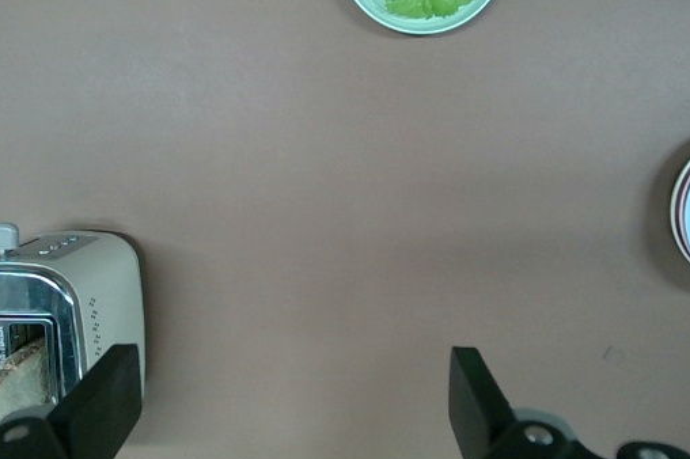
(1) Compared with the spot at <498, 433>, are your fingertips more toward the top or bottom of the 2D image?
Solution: top
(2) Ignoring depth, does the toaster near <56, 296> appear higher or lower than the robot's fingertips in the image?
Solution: higher
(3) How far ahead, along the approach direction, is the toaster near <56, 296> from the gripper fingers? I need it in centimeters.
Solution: 33.3
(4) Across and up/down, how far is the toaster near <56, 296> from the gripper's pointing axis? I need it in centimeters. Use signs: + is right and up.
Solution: [-25.1, -8.0]
